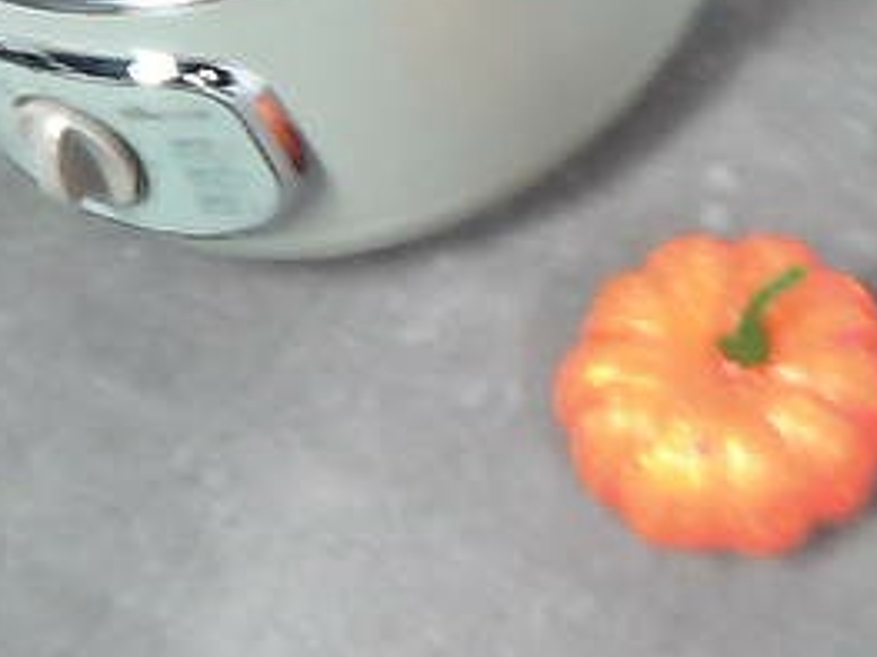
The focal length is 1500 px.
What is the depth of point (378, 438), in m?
0.444
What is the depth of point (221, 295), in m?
0.483
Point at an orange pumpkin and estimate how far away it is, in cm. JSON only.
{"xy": [731, 385], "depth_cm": 36.2}
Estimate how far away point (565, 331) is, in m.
0.440
